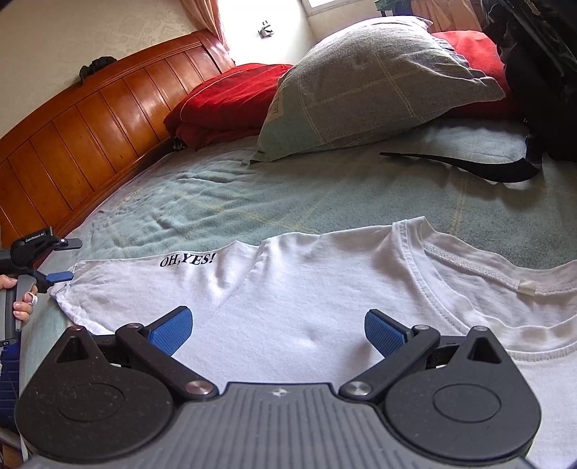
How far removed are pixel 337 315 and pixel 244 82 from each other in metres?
0.900

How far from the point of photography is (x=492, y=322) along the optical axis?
0.392 ft

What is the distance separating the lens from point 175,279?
28.8cm

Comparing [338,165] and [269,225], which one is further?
[338,165]

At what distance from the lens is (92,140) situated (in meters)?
0.860

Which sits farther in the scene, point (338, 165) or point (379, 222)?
point (338, 165)

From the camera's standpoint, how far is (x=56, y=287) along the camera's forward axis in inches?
15.86

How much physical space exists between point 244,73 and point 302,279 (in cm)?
95.7

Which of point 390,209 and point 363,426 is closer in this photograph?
point 363,426

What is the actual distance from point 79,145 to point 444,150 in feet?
3.970

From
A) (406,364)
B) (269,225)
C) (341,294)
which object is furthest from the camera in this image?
(269,225)

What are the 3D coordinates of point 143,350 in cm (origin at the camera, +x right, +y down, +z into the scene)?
(-4.2, 3.2, 7.1)

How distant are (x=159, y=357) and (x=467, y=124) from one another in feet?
1.576

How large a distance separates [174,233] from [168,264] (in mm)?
81

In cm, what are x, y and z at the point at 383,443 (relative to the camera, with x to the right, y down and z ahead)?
(2.0, 3.8, 3.9)

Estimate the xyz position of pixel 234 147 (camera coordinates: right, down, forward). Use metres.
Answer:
(-0.118, -0.263, 0.667)

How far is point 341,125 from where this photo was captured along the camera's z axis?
1.250 feet

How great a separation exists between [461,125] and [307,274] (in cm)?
35.9

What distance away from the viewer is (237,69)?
3.015ft

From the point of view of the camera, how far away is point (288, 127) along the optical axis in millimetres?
442

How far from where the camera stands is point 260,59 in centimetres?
156.8

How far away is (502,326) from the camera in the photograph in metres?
0.114

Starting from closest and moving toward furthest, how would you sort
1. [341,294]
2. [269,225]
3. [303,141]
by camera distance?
[341,294], [269,225], [303,141]
